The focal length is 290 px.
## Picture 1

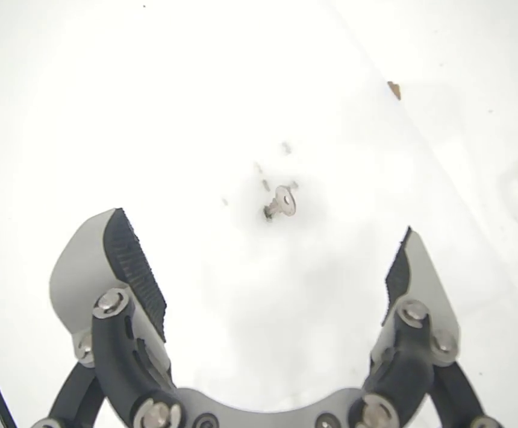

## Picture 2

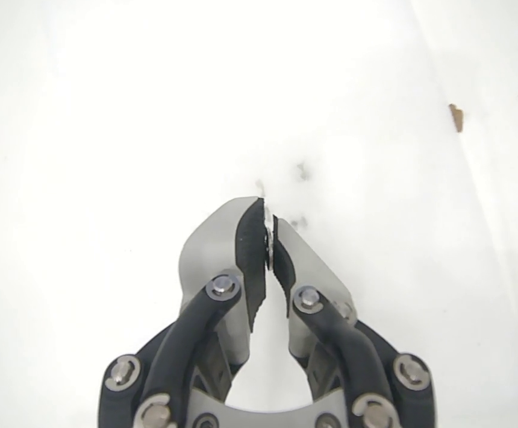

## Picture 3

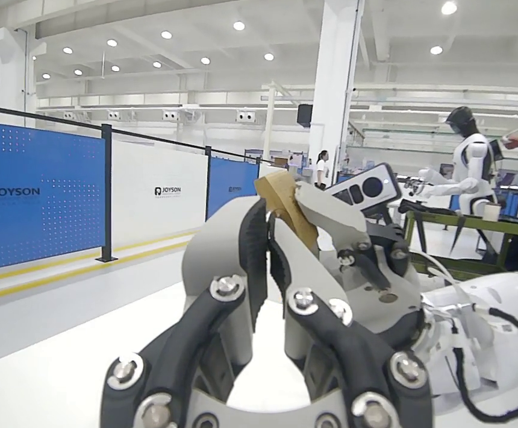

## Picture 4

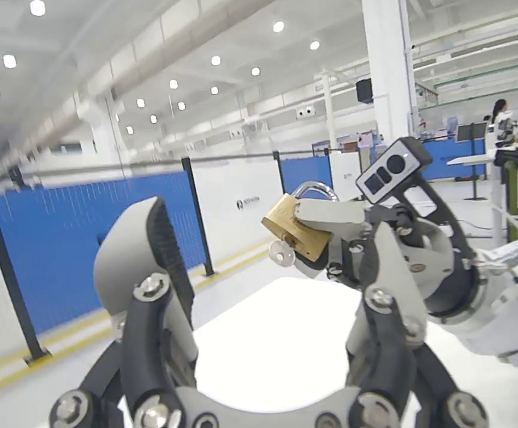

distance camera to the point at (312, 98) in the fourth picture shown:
245.4 in
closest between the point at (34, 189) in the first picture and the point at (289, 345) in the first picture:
The point at (289, 345) in the first picture
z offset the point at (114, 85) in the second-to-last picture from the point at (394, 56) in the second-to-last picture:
73.4 in
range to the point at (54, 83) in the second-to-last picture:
305.1 in
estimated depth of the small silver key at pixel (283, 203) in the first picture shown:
7.7 in
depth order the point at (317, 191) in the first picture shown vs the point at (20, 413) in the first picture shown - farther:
The point at (20, 413) in the first picture shown
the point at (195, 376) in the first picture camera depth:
8.1 in
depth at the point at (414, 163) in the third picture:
237.3 in
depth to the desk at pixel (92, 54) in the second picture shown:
7.2 in
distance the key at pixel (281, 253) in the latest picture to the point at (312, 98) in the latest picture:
261.3 in
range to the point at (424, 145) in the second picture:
5.5 in
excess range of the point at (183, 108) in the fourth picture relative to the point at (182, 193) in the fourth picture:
165.1 in
